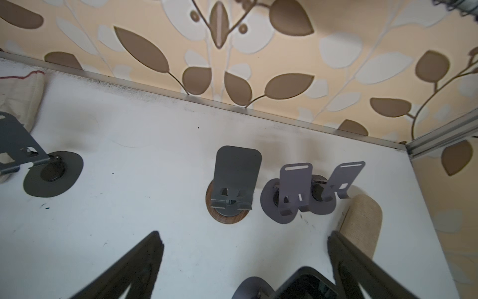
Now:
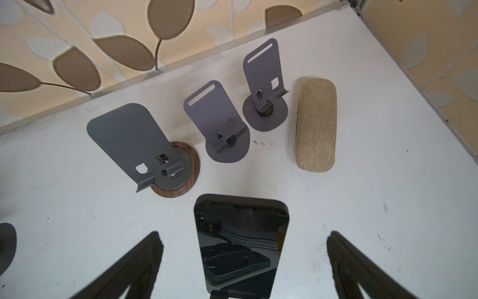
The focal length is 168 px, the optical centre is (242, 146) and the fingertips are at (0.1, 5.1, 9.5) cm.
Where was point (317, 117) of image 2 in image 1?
[363, 231]
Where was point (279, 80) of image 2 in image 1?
[347, 186]
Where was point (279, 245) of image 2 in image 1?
out of view
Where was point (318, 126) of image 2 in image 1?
[361, 240]
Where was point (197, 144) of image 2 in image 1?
[256, 189]
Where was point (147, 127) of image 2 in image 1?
[252, 169]
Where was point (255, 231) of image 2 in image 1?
out of view
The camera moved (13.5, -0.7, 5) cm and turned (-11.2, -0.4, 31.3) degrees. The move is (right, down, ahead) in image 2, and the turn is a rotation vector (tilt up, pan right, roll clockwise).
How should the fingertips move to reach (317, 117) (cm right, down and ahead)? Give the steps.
In image 1: (363, 231)
Lens distortion: small
With the camera's turn undone = (363, 231) rotated by (11.2, 0.4, -31.3) degrees = (377, 124)
Shift in x = 377 − 317 = 60 px
Pixels from centre = 377 − 242 = 135 px
Depth = (focal length × move right − pixels from centre × move ahead) ÷ shift = (168 × 13.5 − 135 × 5) ÷ 60 = (2268 − 675) ÷ 60 = 1593 ÷ 60 = 26.6 cm
Right of the camera ≈ 11.9 cm
Down from the camera ≈ -4.3 cm
From the fingertips = (right, down, depth) − fingertips = (11.9, -4.3, 26.6) − (0.1, 5.1, 9.5) = (11.8, -9.4, 17.1) cm
Is that point where the fingertips would close? no
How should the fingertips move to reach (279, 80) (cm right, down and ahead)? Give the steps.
In image 1: (347, 186)
Lens distortion: small
With the camera's turn undone = (347, 186) rotated by (11.2, 0.4, -31.3) degrees = (346, 93)
Shift in x = 346 − 279 = 67 px
Pixels from centre = 346 − 242 = 104 px
Depth = (focal length × move right − pixels from centre × move ahead) ÷ shift = (168 × 13.5 − 104 × 5) ÷ 67 = (2268 − 520) ÷ 67 = 1748 ÷ 67 = 26.1 cm
Right of the camera ≈ 5.8 cm
Down from the camera ≈ -9.7 cm
From the fingertips = (right, down, depth) − fingertips = (5.8, -9.7, 26.1) − (0.1, 5.1, 9.5) = (5.7, -14.8, 16.6) cm
Is that point where the fingertips would close? no
